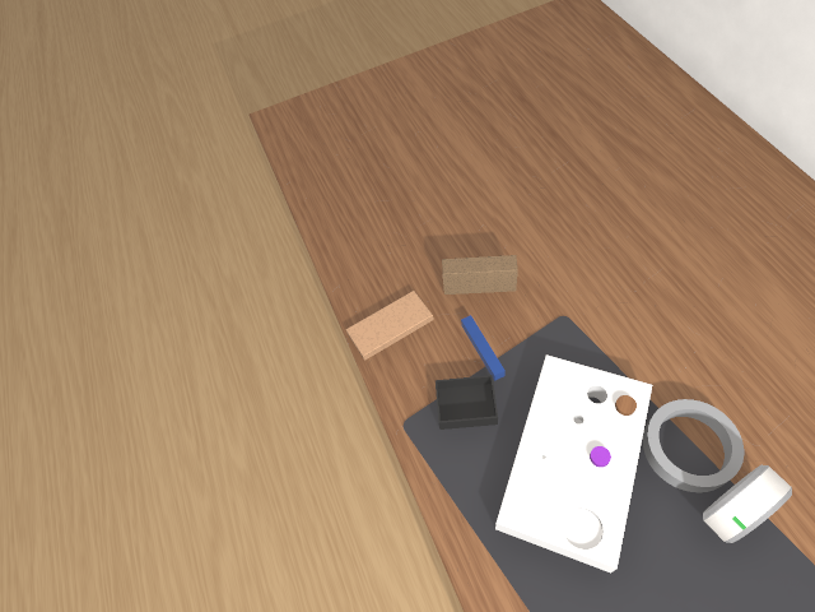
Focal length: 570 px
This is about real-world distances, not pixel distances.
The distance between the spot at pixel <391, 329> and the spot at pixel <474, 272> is 134 millimetres.
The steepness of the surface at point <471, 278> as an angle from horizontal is 88 deg.
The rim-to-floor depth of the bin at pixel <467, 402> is 21 millimetres.
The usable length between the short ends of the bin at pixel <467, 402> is 66 millimetres.
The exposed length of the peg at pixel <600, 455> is 7 millimetres.
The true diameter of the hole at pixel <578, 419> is 11 millimetres.
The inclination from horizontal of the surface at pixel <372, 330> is 0 deg.
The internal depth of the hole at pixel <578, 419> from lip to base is 12 millimetres.
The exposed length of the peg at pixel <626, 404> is 7 millimetres.
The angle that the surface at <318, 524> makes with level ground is 0 deg.
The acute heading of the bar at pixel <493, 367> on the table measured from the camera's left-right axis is 66 deg.
